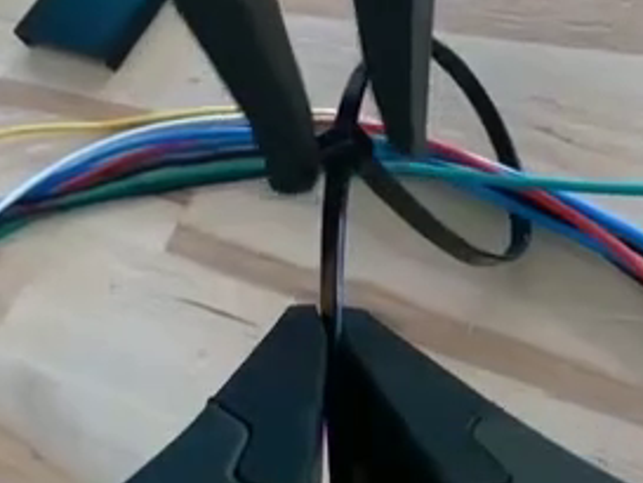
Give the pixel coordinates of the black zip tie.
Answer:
[328, 246]

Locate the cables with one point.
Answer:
[74,187]

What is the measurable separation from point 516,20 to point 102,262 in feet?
0.440

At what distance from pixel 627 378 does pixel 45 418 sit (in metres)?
0.142

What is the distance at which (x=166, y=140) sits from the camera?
23.0cm

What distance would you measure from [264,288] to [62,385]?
62mm

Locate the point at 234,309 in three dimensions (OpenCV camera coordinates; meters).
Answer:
(-0.023, 0.017, 0.196)

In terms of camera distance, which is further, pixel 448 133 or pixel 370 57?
pixel 448 133

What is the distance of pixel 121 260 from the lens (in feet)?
0.711

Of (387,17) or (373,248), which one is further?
(373,248)

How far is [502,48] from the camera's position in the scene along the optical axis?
206mm

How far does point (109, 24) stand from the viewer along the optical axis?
0.846 feet

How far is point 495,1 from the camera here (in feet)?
0.703

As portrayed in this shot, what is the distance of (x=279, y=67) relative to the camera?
0.408ft

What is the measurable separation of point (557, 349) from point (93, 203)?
14.0cm

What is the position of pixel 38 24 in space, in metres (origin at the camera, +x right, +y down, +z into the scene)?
(-0.105, -0.081, 0.273)

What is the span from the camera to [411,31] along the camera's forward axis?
121 millimetres

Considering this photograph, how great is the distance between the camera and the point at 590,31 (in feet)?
0.654

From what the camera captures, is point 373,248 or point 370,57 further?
point 373,248
